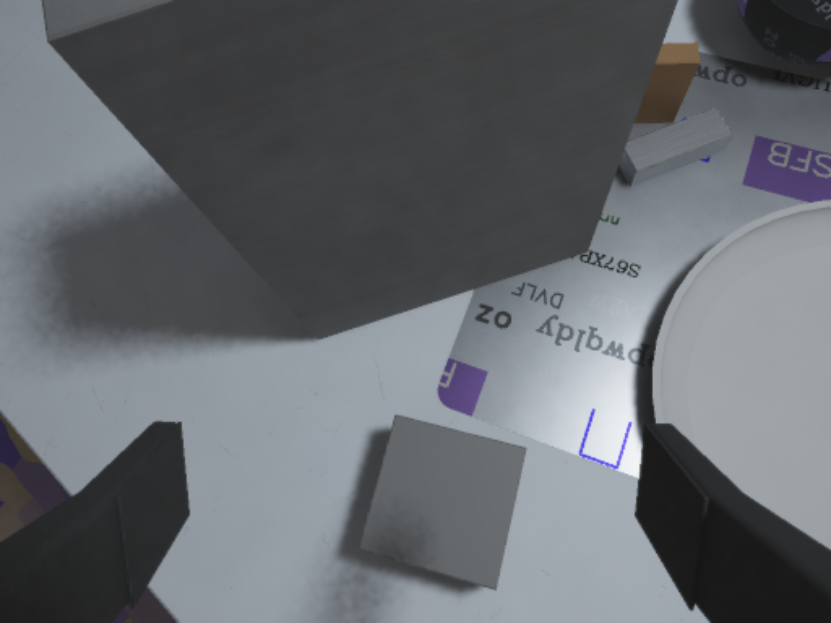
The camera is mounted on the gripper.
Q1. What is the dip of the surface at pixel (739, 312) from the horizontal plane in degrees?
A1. 0°.

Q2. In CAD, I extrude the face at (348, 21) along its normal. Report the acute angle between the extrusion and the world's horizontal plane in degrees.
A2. 0°.

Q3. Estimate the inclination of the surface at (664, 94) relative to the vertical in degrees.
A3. 0°.

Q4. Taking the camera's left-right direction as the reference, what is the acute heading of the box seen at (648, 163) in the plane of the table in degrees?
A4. 20°.

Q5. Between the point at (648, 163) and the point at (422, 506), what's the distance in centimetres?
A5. 22.5 cm.

